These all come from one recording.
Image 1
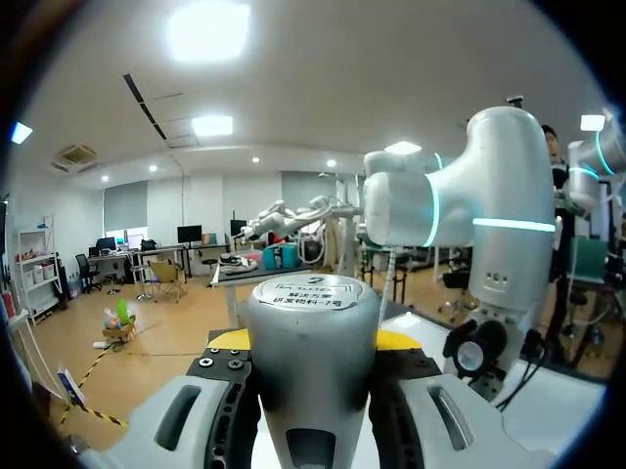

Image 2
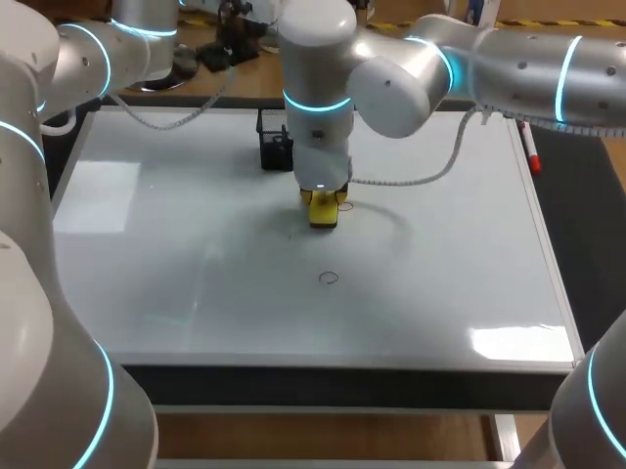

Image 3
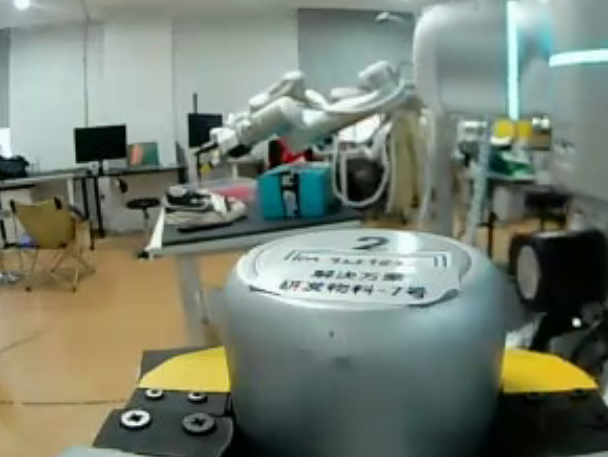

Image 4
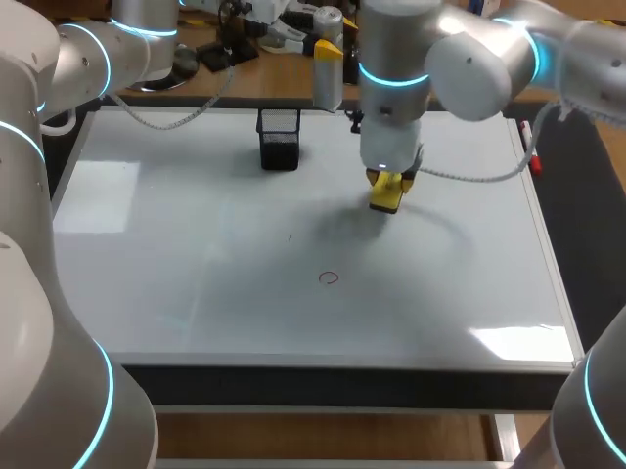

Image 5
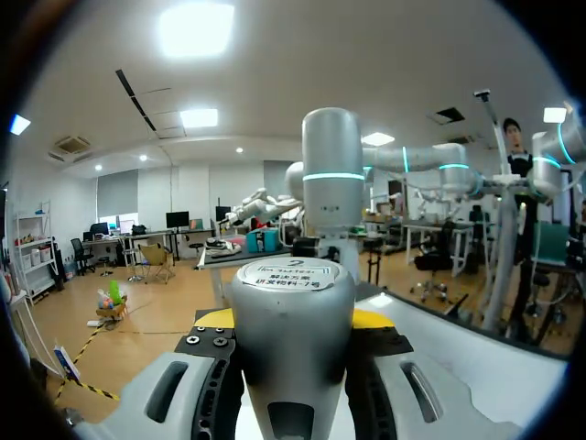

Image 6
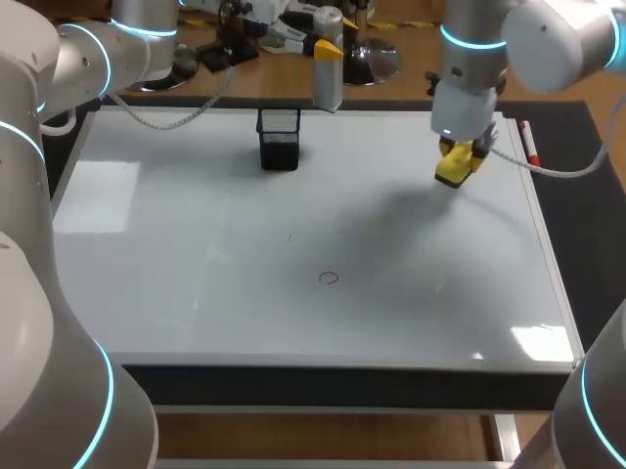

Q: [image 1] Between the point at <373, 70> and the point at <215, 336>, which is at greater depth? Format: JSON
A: {"value": "point at <373, 70>"}
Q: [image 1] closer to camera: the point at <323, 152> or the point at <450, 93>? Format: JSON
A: {"value": "point at <450, 93>"}
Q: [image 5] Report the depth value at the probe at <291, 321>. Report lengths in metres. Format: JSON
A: {"value_m": 0.06}
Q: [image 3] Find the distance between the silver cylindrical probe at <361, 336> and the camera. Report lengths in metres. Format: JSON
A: {"value_m": 0.06}
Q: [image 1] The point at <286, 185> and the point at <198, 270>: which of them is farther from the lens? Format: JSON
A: {"value": "point at <286, 185>"}
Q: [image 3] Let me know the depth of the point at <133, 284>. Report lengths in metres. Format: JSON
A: {"value_m": 3.20}
